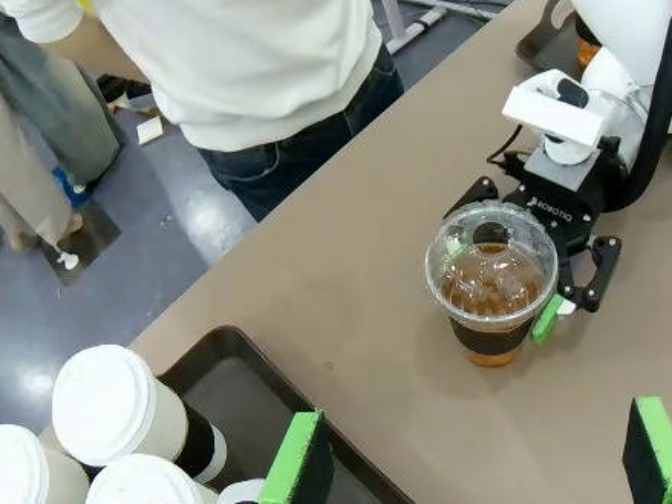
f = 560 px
At what distance from the camera does pixel <231, 258> appear? Measure in centimeters. Roughly is fine. Don't use digits.
Sixty-two centimetres
Is the distance from the camera to pixel <28, 379> greater than the distance to pixel <415, 62>? Reply YES or NO.
NO
Is pixel <77, 282> nearer than 430 centimetres to the camera or not? Reply YES or NO.
YES
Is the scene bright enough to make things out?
Yes, the scene is brightly lit and easy to make out.
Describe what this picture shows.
A robot gripper is at a clear cup of brown drink on a table, with white-lidded cups by a dark tray and people standing nearby.
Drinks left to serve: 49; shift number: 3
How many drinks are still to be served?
There are 49 drinks left to serve.
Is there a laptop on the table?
No, there isn't
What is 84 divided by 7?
12
Identify whichever of pixel <193, 37> and the paper cups at <107, 464> lies farther from the camera.
Pixel <193, 37>
